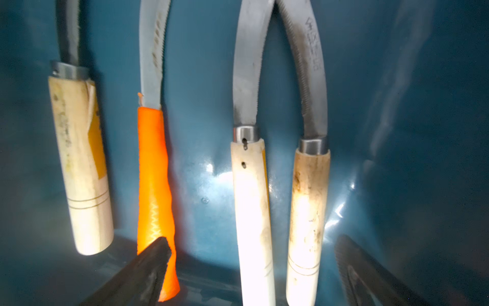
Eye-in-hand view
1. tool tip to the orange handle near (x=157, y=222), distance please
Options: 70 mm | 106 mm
70 mm
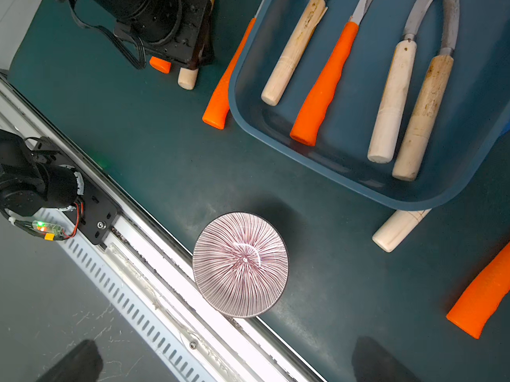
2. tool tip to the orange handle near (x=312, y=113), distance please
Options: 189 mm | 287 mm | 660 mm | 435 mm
287 mm
